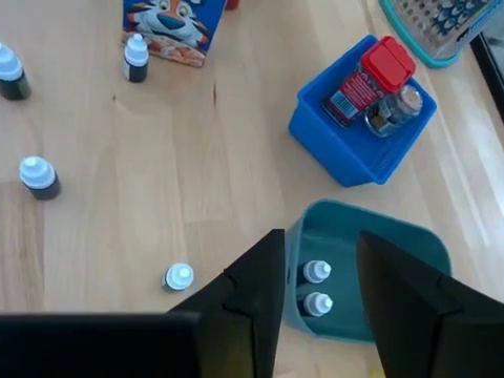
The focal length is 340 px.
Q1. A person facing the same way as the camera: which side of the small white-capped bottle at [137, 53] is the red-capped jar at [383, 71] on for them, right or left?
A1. right

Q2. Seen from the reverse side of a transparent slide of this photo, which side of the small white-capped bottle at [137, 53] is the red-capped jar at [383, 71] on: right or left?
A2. left

